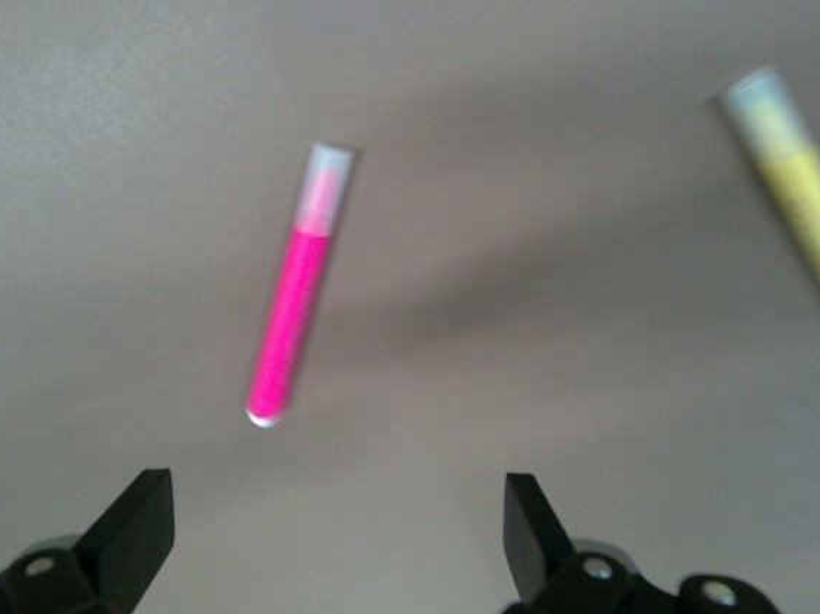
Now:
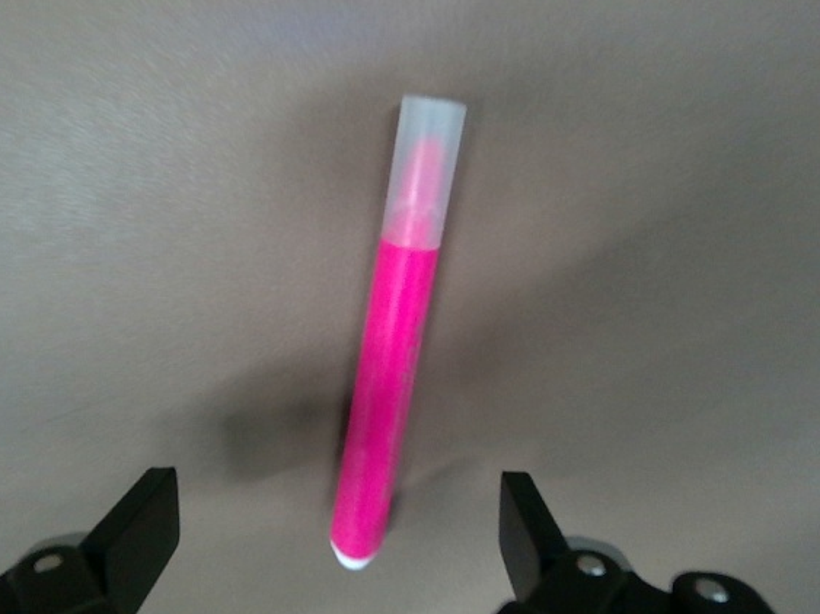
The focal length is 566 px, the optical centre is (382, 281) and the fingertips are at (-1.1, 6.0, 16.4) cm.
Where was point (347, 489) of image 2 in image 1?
[261, 365]
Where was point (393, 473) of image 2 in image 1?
[291, 366]
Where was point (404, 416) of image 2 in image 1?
[299, 334]
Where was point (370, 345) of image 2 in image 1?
[282, 289]
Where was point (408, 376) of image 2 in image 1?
[305, 310]
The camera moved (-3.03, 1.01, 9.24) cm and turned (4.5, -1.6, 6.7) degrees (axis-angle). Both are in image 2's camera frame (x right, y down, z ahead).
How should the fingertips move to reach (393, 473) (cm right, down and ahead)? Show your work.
Same point in image 1: (291, 366)
Lens distortion: small
With the camera's turn undone = (291, 366) rotated by (-4.5, 1.6, -6.7) degrees = (319, 421)
Shift in x = 319 − 393 = -74 px
Pixels from centre = 319 − 382 = -63 px
Depth = (focal length × move right − pixels from centre × move ahead) ÷ shift = (566 × (-3.03) − (-63) × 9.24) ÷ (-74) = (-1714.98 − (-582.12)) ÷ (-74) = -1132.86 ÷ (-74) = 15.3 cm
Right of the camera = (x − centre x) × depth ÷ focal length = (393 − 382) × 15.3 ÷ 566 = 0.3 cm
Down from the camera = (y − centre y) × depth ÷ focal length = (473 − 281) × 15.3 ÷ 566 = 5.2 cm
From the fingertips = (right, down, depth) − fingertips = (0.3, 5.2, 15.3) − (-1.1, 6.0, 16.4) = (1.4, -0.8, -1.1) cm
If I closed now, would that point be between the fingertips? yes
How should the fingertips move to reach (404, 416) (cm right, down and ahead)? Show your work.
Same point in image 1: (299, 334)
Lens distortion: small
With the camera's turn undone = (299, 334) rotated by (-4.5, 1.6, -6.7) degrees = (324, 387)
Shift in x = 324 − 404 = -80 px
Pixels from centre = 324 − 382 = -58 px
Depth = (focal length × move right − pixels from centre × move ahead) ÷ shift = (566 × (-3.03) − (-58) × 9.24) ÷ (-80) = (-1714.98 − (-535.92)) ÷ (-80) = -1179.06 ÷ (-80) = 14.7 cm
Right of the camera = (x − centre x) × depth ÷ focal length = (404 − 382) × 14.7 ÷ 566 = 0.6 cm
Down from the camera = (y − centre y) × depth ÷ focal length = (416 − 281) × 14.7 ÷ 566 = 3.5 cm
From the fingertips = (right, down, depth) − fingertips = (0.6, 3.5, 14.7) − (-1.1, 6.0, 16.4) = (1.7, -2.5, -1.7) cm
If I closed now, would that point be between the fingertips? no
